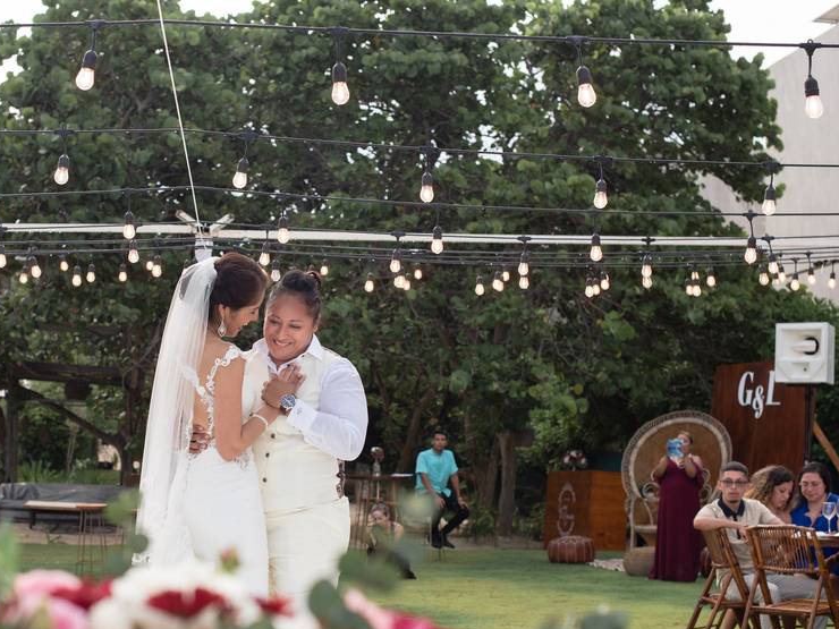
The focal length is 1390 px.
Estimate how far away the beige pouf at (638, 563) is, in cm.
1354.7
